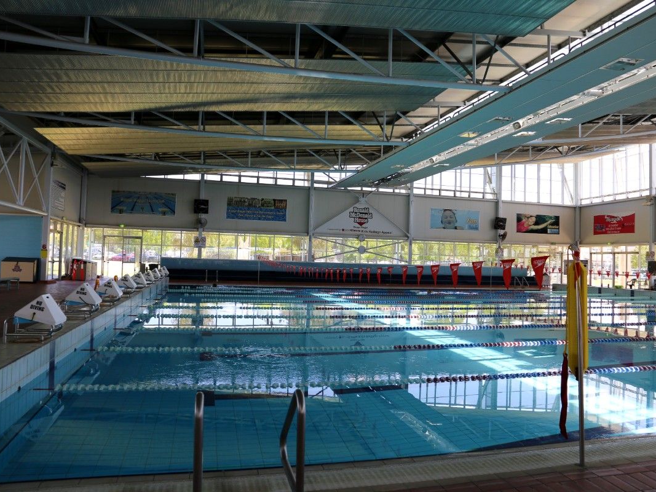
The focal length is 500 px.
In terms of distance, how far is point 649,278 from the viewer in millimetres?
19280

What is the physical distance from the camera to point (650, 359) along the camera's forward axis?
6716 millimetres

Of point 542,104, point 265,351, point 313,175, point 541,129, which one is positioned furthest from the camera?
point 313,175

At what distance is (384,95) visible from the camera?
10.6 m

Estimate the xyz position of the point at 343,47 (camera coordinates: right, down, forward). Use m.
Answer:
(0.25, -3.04, 7.66)

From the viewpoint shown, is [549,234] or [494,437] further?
[549,234]

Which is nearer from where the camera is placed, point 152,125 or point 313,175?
point 152,125

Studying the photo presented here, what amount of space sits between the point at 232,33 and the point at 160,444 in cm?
590

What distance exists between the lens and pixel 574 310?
2919 mm

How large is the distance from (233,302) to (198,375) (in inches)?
293

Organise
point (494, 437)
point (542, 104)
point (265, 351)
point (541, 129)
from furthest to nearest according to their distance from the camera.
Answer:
1. point (541, 129)
2. point (542, 104)
3. point (265, 351)
4. point (494, 437)

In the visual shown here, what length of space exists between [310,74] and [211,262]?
43.0ft

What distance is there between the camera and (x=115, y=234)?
22090 millimetres

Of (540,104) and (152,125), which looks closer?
(540,104)

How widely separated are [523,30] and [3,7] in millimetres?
6935

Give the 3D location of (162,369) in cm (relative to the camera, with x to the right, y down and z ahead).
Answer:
(-188, 140, 573)

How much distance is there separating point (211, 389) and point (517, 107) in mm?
7971

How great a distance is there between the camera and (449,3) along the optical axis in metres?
6.35

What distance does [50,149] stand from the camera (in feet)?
52.5

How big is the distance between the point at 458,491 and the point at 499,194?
82.4ft

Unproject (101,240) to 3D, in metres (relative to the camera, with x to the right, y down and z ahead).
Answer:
(-9.82, -0.25, 21.98)

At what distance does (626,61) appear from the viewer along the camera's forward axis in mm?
7317

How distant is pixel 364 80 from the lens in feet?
25.3
